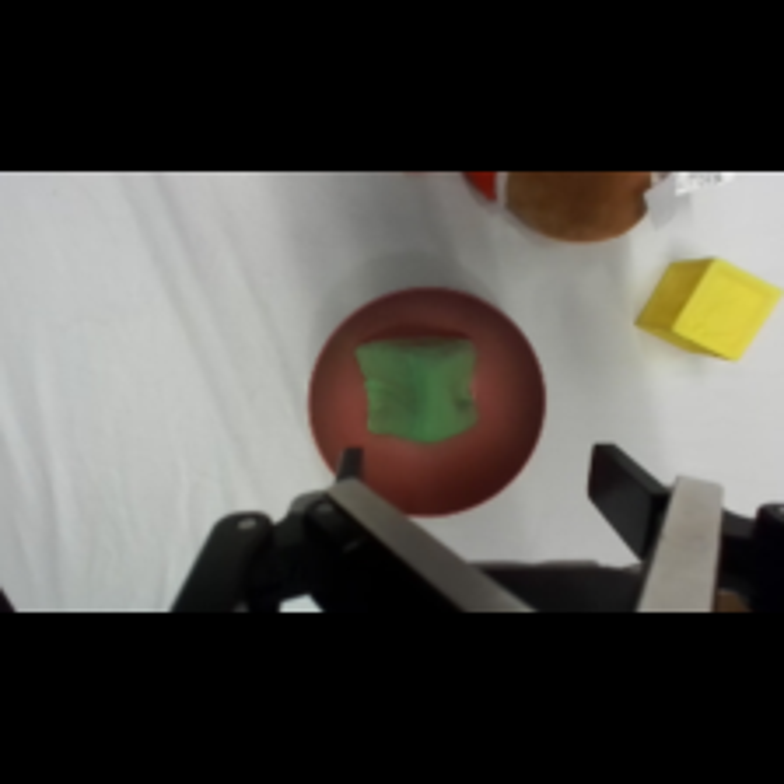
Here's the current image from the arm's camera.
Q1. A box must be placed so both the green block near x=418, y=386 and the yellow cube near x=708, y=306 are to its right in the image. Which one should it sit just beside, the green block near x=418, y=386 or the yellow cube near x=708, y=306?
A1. the green block

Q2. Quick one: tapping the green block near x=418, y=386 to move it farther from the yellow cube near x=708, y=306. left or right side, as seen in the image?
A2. right

